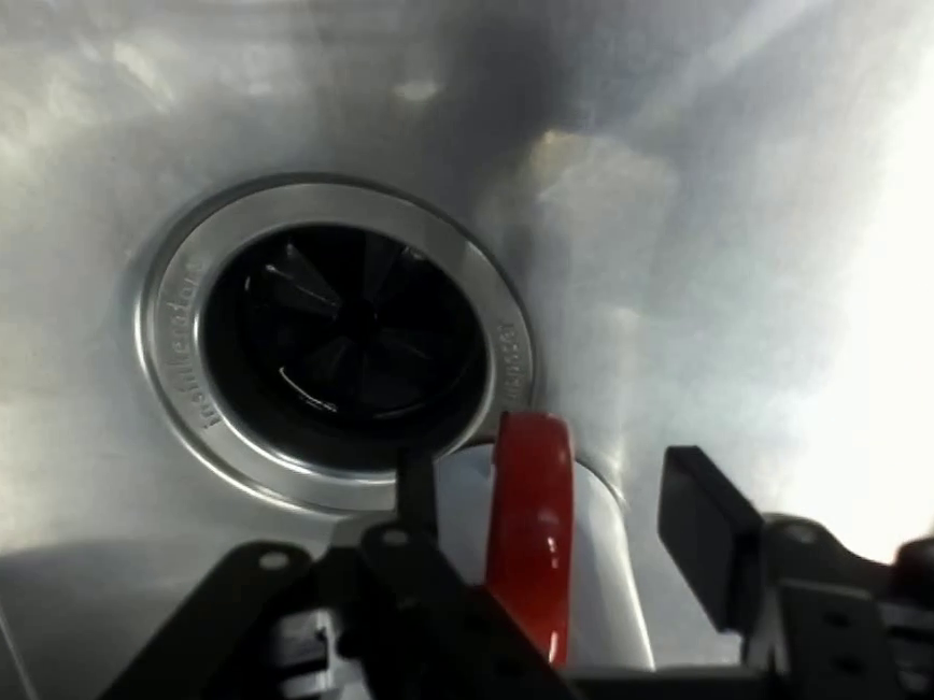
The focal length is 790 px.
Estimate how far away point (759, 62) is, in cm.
17.1
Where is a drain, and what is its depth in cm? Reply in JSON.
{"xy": [335, 337], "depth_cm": 26.1}
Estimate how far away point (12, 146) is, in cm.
20.2
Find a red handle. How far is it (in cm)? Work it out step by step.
Position in the image: (531, 501)
Edges: (489, 536), (571, 539)
Size in the image = √((571 − 489)² + (539 − 536)²) = 82 px
Physical size ≈ 1.6 cm
Distance = focal length × physical size / size in the image = 790 × 1.6 / 82 = 15.4 cm
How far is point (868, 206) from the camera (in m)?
0.185
